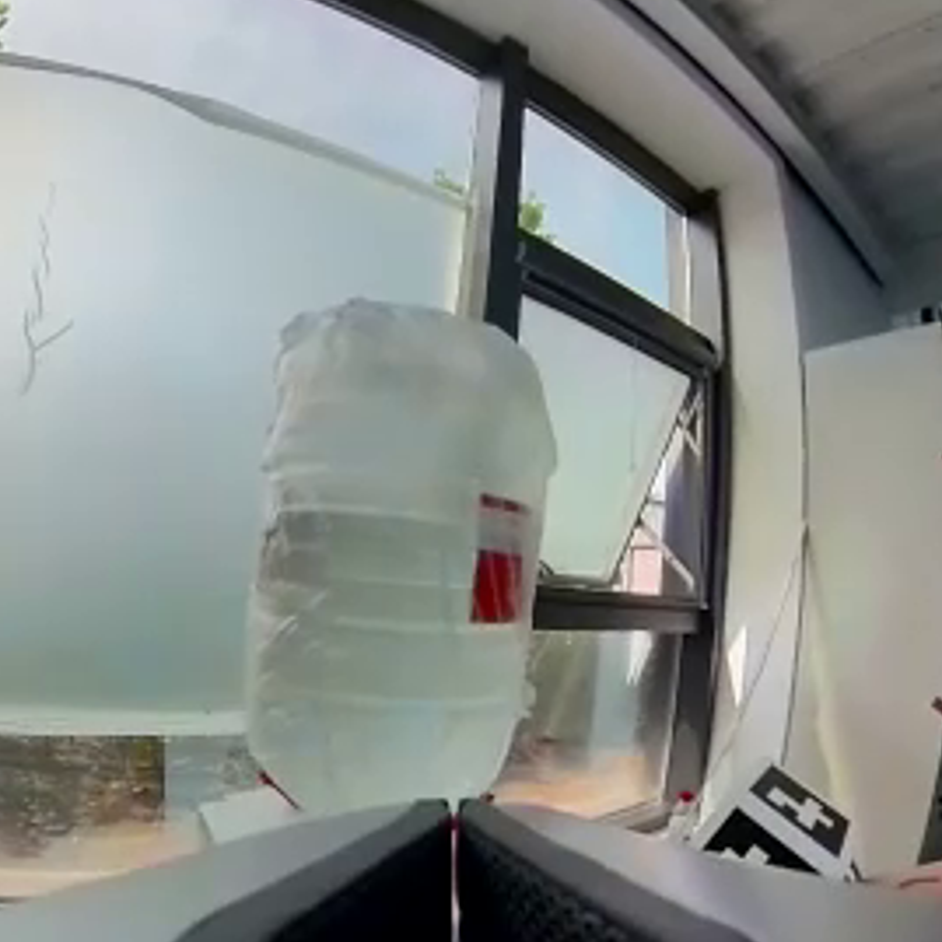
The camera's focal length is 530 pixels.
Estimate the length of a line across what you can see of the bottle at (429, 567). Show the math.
Real span ≈ 22.1 cm
Edge pixels: (265, 548), (533, 579)
Span in pixels = √((533 - 265)² + (579 - 548)²) = 270 px
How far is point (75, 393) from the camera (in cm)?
78.0
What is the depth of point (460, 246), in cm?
116.0
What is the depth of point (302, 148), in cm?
96.6
